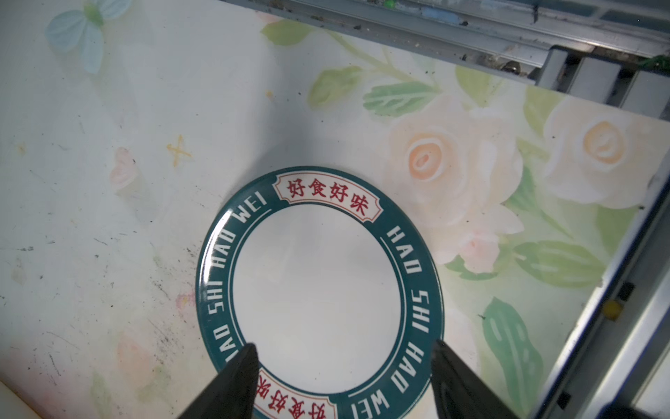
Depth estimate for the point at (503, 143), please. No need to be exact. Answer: 145 millimetres.
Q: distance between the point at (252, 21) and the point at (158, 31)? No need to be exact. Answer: 93 millimetres.
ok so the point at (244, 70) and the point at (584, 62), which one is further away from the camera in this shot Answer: The point at (244, 70).
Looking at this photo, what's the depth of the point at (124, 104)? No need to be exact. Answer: 218 millimetres.
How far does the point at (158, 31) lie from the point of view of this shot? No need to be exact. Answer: 204 millimetres.
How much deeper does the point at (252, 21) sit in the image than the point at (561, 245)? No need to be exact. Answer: 42 millimetres.
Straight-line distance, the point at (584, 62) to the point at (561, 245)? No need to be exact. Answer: 103 millimetres.
